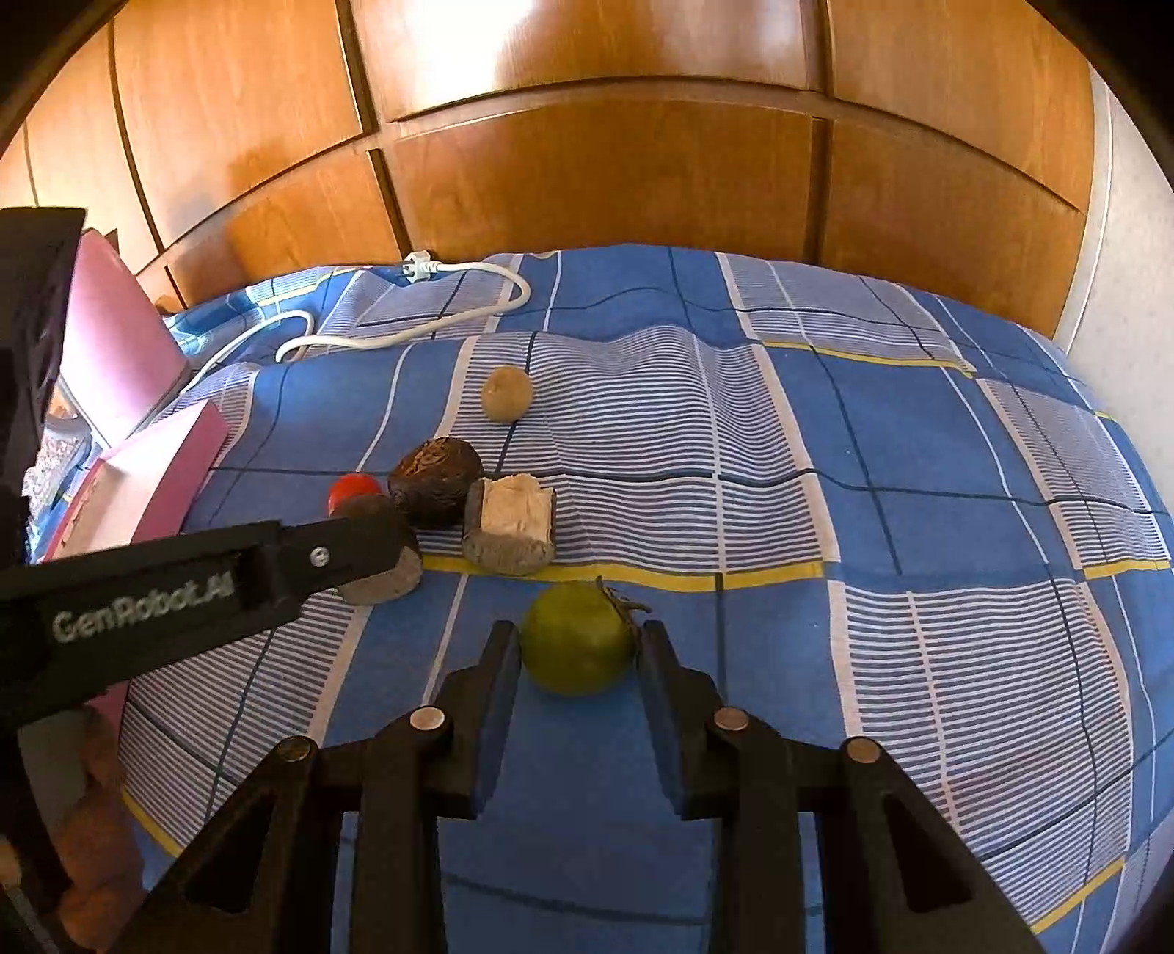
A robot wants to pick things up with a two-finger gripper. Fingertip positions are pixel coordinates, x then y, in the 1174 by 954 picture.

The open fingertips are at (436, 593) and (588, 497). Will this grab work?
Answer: No

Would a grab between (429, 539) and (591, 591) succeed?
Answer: No

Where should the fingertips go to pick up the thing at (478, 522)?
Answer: [[441, 521], [600, 569]]

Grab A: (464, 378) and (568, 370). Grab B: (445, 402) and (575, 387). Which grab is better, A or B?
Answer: B

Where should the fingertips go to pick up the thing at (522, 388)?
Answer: [[460, 413], [554, 387]]

